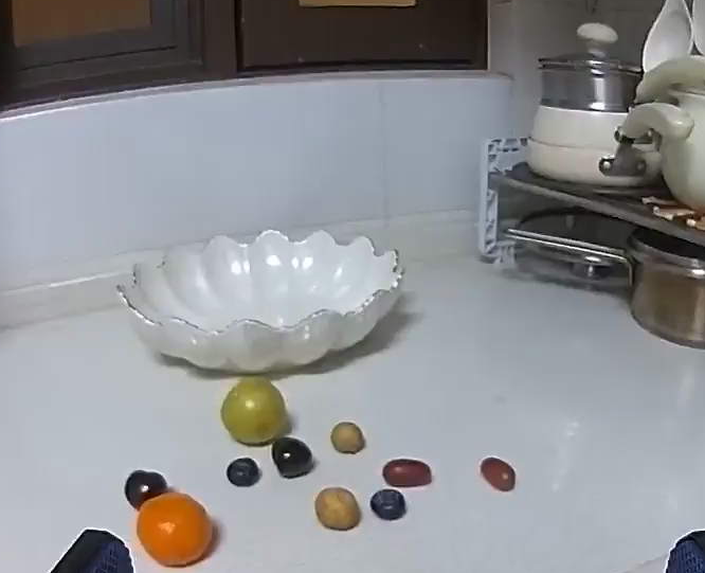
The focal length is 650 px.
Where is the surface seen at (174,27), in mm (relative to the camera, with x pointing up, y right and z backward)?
(353, -244, -814)

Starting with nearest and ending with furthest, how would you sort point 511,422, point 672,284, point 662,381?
point 511,422
point 662,381
point 672,284

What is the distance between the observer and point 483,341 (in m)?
0.624

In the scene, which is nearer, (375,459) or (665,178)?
(375,459)

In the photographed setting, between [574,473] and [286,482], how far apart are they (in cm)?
19.5

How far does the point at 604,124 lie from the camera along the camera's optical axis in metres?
0.654

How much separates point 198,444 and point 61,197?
390mm

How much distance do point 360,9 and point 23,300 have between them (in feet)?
1.826

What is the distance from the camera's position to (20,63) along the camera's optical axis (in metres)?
0.758

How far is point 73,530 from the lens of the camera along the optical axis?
0.369 meters

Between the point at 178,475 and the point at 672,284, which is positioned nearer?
the point at 178,475

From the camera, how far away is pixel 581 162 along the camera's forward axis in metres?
0.670

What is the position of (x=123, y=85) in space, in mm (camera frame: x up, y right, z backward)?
(262, -297, -780)

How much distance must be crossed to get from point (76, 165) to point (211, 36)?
0.754 ft

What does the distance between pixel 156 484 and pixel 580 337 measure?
1.409 feet

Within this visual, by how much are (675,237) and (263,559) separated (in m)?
0.497

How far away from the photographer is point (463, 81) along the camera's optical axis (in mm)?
815

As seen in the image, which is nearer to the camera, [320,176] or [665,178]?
[665,178]

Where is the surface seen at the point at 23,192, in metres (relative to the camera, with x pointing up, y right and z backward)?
(0.114, -0.380, -0.682)

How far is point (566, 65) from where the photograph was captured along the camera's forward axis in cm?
67.4

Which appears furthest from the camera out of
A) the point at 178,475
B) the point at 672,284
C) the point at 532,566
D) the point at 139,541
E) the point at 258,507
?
the point at 672,284

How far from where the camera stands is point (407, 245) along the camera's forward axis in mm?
856

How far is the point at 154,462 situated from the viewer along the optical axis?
445 millimetres
